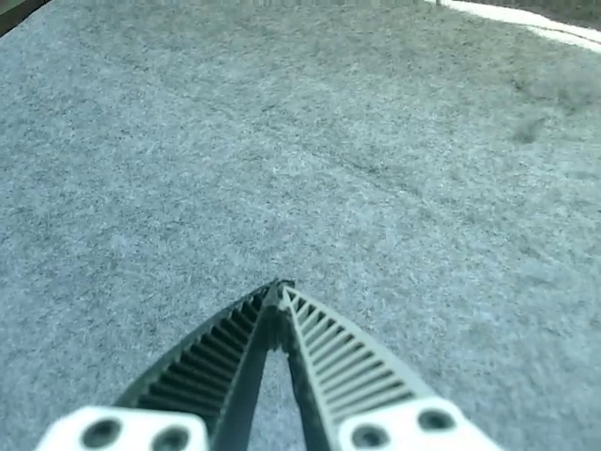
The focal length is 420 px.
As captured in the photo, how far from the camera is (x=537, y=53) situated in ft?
0.968

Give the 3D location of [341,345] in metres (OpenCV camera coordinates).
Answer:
(0.010, 0.030, 0.104)

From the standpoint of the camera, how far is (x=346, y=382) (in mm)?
93

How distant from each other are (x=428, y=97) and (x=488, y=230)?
0.346 ft

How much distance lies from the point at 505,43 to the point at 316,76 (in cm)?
13.7

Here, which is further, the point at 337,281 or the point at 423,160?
the point at 423,160

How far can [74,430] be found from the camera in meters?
0.072

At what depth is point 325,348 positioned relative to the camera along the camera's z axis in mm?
104

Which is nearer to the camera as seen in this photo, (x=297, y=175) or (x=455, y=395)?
(x=455, y=395)

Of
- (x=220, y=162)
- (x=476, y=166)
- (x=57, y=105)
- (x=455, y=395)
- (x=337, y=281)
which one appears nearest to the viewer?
(x=455, y=395)

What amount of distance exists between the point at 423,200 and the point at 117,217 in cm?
17.9

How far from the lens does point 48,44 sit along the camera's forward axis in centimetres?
35.5

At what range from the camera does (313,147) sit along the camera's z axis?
269 mm

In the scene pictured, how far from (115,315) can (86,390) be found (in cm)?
3.7

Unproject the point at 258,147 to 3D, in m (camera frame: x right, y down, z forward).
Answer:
(-0.027, -0.049, 0.273)

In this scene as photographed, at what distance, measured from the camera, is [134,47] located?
0.343 meters

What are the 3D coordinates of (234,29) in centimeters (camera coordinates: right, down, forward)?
(-5.3, -15.7, 34.4)

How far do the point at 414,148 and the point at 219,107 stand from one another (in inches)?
5.37

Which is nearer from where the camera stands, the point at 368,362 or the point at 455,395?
the point at 368,362

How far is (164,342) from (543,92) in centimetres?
27.3

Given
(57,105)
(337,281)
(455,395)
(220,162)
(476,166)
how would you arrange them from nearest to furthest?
(455,395), (337,281), (476,166), (220,162), (57,105)

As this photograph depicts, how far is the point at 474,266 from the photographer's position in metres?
0.215

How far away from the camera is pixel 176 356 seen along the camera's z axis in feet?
0.322
